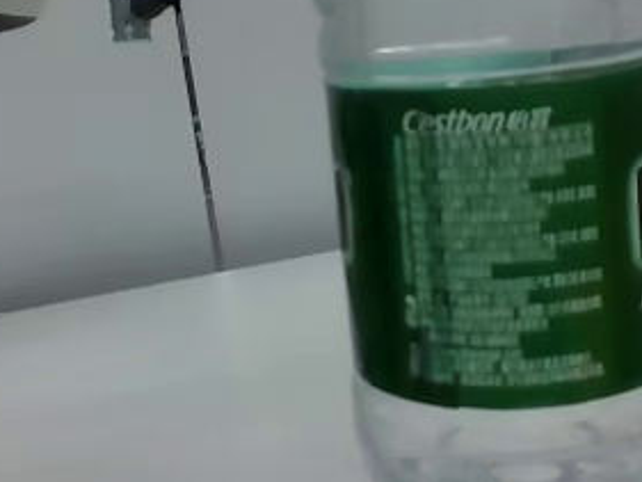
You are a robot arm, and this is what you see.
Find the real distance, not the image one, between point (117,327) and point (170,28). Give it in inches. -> Approximately 6.7 in.
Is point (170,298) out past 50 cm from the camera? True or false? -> true
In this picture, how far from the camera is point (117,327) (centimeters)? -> Roughly 73.9 cm.
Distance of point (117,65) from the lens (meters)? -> Roughly 0.773 m from the viewpoint.
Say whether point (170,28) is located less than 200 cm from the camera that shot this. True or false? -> true
